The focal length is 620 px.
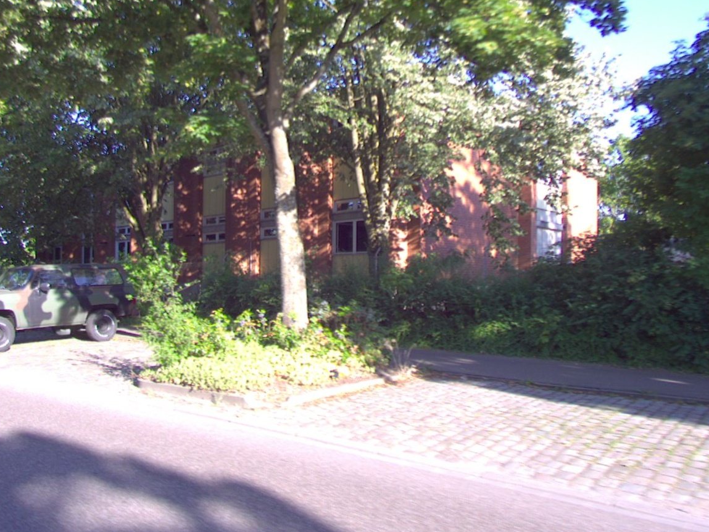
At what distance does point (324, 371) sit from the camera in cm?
862

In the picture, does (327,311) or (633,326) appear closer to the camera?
(327,311)

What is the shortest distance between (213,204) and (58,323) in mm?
19473

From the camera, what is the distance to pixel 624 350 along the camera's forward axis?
11.4 m

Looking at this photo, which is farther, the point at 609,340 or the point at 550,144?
the point at 550,144

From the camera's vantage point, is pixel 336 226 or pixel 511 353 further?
pixel 336 226

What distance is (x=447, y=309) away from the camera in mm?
13535

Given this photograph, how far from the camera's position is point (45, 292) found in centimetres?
1361

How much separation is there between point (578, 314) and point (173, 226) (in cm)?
3015

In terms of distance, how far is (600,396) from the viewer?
8.94 m

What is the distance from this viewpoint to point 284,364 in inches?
335

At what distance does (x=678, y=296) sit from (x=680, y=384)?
5.78 feet

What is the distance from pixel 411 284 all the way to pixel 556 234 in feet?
66.1

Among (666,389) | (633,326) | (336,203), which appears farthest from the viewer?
(336,203)

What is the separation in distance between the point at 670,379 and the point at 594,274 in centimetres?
230

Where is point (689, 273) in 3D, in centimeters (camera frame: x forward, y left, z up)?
(1088, -550, -13)

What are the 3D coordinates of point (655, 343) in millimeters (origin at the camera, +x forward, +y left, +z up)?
(11294, -5166, -1312)

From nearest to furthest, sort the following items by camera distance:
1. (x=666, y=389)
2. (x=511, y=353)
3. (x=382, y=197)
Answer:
(x=666, y=389) < (x=511, y=353) < (x=382, y=197)

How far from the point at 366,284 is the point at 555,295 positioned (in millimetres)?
4211

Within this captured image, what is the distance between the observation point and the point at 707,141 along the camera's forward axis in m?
10.4

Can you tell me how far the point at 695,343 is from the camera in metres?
10.7

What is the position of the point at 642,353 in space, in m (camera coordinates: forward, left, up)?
(11.23, -4.93, -1.48)

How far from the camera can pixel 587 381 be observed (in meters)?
9.82
